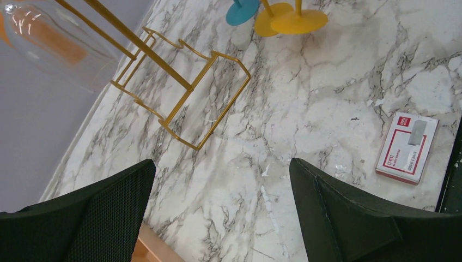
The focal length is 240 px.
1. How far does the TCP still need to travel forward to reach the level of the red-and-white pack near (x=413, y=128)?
Approximately 7.4cm
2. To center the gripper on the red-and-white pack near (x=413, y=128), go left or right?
Right
